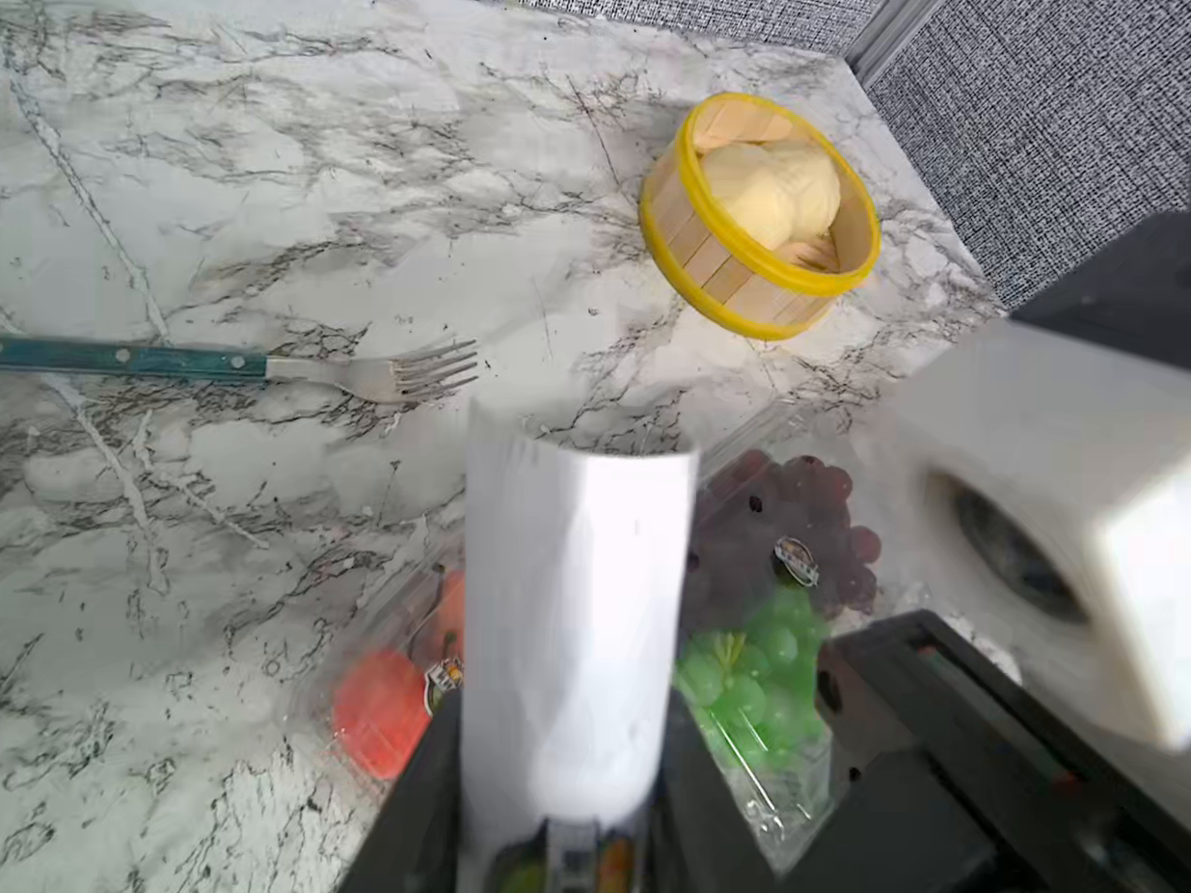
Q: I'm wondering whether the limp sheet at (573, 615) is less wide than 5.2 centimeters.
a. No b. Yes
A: b
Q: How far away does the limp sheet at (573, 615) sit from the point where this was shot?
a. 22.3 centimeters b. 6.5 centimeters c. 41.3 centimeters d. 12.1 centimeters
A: b
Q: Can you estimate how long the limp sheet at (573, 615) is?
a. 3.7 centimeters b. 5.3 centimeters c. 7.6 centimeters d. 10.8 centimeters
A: a
